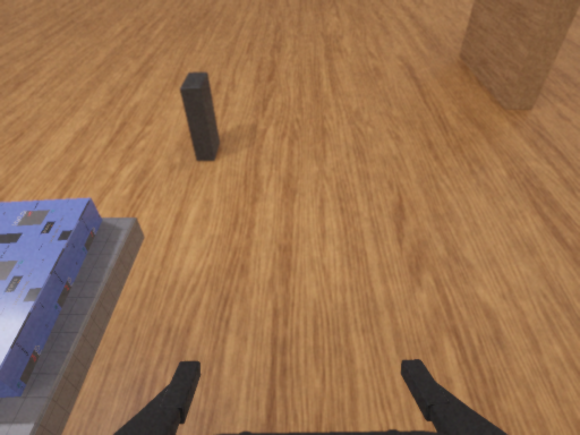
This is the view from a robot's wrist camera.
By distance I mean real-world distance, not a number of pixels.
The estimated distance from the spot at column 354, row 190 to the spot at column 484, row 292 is 20.7 inches.
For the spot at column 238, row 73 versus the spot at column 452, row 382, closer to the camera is the spot at column 452, row 382.
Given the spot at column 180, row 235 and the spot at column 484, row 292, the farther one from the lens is the spot at column 180, row 235.
